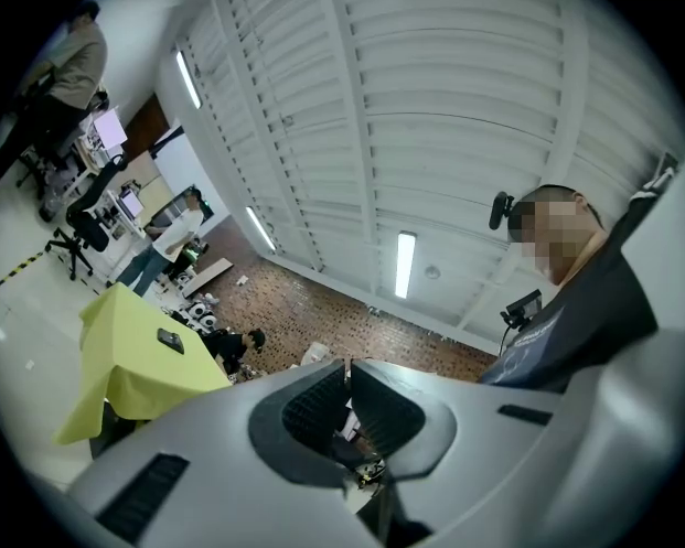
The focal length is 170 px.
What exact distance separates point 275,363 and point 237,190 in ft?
12.353

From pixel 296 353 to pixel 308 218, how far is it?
2.487 metres

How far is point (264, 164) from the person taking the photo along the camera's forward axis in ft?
8.157

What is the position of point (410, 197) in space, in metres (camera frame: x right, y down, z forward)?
(0.765, -0.861, 1.703)

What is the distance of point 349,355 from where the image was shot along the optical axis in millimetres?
2622

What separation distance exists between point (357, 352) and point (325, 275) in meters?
1.985

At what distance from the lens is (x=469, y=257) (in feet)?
5.794

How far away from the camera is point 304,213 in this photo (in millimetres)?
2920

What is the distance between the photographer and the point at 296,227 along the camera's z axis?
306.8 centimetres

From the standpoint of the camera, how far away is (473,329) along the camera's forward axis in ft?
7.863

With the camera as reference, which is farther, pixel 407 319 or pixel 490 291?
pixel 407 319

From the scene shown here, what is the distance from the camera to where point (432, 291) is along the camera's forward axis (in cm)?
257.4

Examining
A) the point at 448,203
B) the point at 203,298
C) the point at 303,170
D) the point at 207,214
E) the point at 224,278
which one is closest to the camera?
the point at 448,203

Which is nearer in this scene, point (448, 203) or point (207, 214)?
point (448, 203)

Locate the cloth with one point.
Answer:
(118, 367)

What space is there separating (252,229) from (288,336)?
3069 millimetres

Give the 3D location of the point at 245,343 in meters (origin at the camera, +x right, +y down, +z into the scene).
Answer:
(-1.256, 0.895, 1.898)

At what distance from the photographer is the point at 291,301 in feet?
11.792

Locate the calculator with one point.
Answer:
[170,341]
